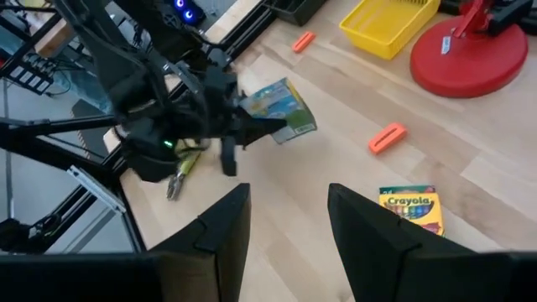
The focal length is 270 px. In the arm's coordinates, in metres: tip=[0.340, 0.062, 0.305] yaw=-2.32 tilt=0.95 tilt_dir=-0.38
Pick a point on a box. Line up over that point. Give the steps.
Box: at (277, 101)
Going straight down, the gripper lands at: (384, 266)
Offset right in the picture ≈ -0.097 m
Offset up in the picture ≈ 0.226 m
Picture right, in the arm's axes = (cos(yaw), sin(yaw)) = (cos(-2.32), sin(-2.32)) = (-0.681, -0.732)
Picture up, in the arm's axes = (-sin(yaw), cos(yaw)) = (0.732, -0.681)
Move = offset right · picture right + offset up · picture up = -0.097 · (-0.681, -0.732) + 0.226 · (0.732, -0.681) = (0.231, -0.083) m
Target = tip + move = (0.340, 0.062) + (0.231, -0.083) = (0.571, -0.021) m
Length of the move = √(0.231² + (-0.083)²) = 0.245 m
Lined up to begin with (within 0.02 m)? 0.245 ≥ 0.02, so no
